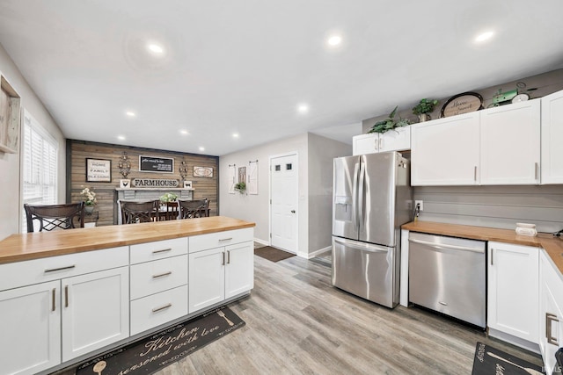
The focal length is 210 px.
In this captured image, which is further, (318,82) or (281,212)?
(281,212)

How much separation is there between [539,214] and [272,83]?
3.10 meters

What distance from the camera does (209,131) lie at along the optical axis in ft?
13.8

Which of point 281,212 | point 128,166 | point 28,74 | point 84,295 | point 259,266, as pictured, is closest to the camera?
point 84,295

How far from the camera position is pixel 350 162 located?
281 cm

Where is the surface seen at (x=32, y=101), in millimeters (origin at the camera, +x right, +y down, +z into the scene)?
(-3032, -1052, 2531)

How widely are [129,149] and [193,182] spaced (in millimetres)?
1874

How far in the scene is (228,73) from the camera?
2119 millimetres

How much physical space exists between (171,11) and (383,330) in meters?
3.19

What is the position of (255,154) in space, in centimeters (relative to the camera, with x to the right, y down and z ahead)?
(-69, -89, 551)

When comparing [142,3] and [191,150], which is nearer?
[142,3]

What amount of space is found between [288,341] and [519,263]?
2138mm

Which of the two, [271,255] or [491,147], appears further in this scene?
[271,255]

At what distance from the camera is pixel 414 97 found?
263 cm

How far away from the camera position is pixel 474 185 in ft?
7.86

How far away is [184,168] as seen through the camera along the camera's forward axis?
6574 mm

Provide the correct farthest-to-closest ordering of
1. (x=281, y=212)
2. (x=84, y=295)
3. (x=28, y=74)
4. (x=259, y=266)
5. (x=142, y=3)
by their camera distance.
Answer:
(x=281, y=212), (x=259, y=266), (x=28, y=74), (x=84, y=295), (x=142, y=3)

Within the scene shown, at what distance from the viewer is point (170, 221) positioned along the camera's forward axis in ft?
8.77

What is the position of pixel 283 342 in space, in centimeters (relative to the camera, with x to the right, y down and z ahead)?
(2, 141, 189)

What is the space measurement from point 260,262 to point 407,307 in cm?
238

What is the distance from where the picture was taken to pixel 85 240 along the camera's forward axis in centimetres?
170

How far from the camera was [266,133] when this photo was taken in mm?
4344

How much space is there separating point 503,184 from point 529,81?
112 cm
